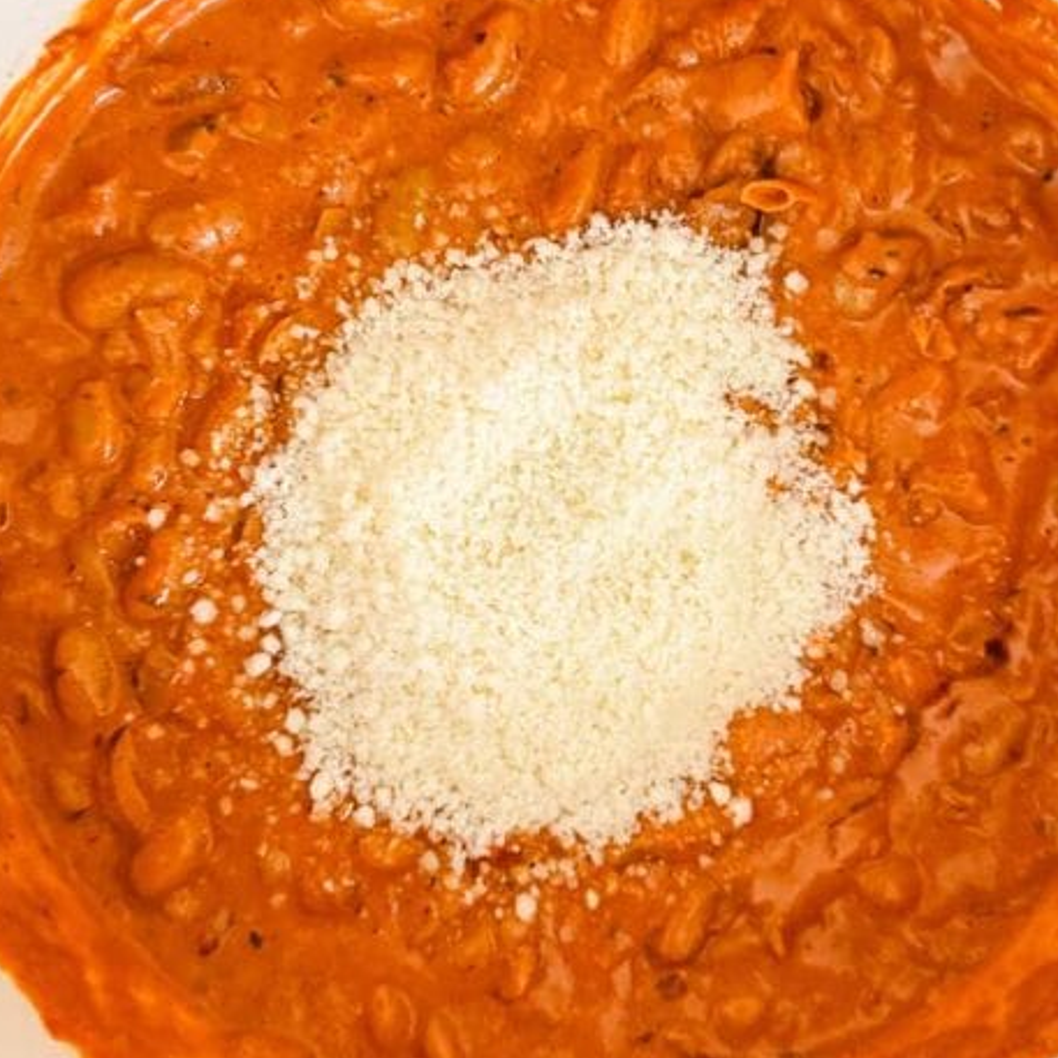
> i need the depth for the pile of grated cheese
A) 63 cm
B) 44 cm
B
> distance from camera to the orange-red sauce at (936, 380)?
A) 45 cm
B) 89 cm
A
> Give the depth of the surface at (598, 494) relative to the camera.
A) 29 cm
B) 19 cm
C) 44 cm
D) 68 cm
C
